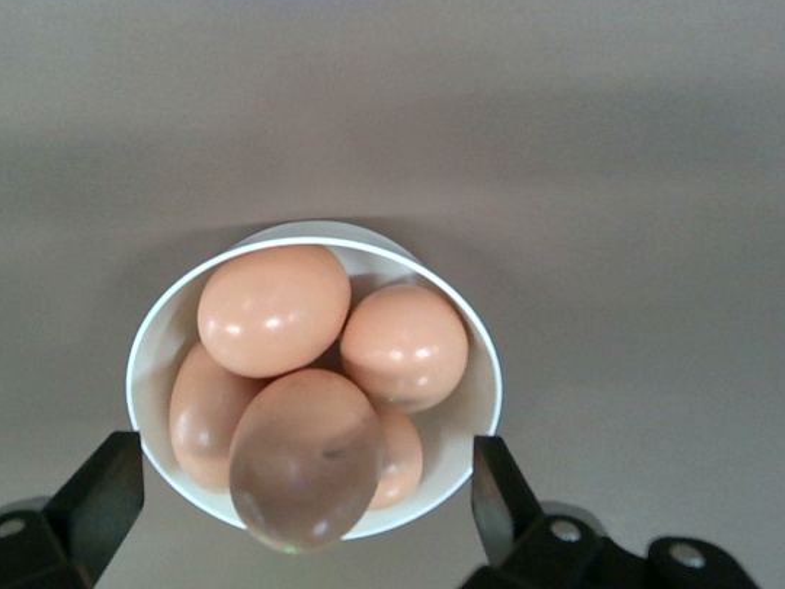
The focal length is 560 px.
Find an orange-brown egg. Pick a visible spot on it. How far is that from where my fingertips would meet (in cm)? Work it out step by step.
Where the fingertips would meet: at (312, 447), depth ≈ 16.4 cm
Orange-brown egg: at (308, 447), depth ≈ 14.9 cm
Forward = object depth - fingertip depth = 14.9 - 16.4 = -1.5 cm
Right of the fingertips ≈ 0.0 cm
Down from the fingertips ≈ -0.5 cm
Distance = √(forward² + right² + down²) = √((-1.5)² + 0.0² + (-0.5)²) = 1.6 cm
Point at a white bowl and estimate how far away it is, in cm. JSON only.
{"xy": [444, 437], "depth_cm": 20.5}
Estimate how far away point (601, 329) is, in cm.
21.9
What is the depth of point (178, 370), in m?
0.197
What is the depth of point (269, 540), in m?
0.149
